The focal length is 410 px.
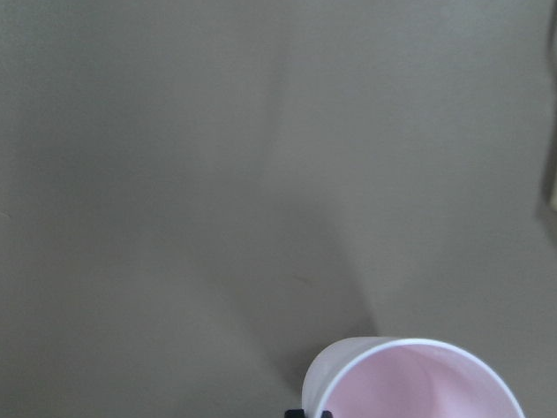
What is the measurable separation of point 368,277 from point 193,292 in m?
0.098

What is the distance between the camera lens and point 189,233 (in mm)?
226

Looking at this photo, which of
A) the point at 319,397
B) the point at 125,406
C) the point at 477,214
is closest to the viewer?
the point at 319,397

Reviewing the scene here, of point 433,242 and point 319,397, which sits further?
point 433,242

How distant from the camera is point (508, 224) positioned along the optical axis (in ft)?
0.794

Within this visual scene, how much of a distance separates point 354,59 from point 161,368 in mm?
203

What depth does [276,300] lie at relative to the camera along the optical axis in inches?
8.99

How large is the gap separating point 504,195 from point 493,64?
79mm

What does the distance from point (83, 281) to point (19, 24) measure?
0.145m

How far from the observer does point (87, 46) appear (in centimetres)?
22.6

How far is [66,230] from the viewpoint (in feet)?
0.725

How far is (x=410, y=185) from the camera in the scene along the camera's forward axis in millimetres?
238

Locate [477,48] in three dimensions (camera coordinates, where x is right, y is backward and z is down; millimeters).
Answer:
(118, -244, -96)

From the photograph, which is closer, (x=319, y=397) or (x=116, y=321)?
(x=319, y=397)

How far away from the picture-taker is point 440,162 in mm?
240

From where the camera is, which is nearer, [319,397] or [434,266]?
[319,397]

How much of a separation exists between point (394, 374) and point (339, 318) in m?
0.040

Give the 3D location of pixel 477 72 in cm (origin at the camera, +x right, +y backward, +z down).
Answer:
(11.8, -24.4, -8.1)

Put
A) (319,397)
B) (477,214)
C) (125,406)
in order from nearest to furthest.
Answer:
(319,397) → (125,406) → (477,214)

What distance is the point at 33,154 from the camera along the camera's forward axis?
221 mm

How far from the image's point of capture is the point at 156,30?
0.230 m

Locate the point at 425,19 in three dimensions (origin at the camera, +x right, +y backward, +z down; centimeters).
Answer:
(8.6, -24.3, -11.1)

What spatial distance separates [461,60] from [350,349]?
17.8 centimetres
